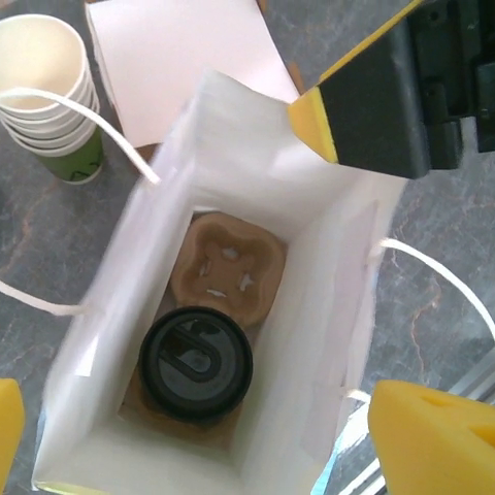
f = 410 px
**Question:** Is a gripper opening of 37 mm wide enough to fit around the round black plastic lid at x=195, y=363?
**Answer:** no

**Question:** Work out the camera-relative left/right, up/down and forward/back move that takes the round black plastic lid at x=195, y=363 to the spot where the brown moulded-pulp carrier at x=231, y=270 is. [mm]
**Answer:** 41 right, 63 up, 138 forward

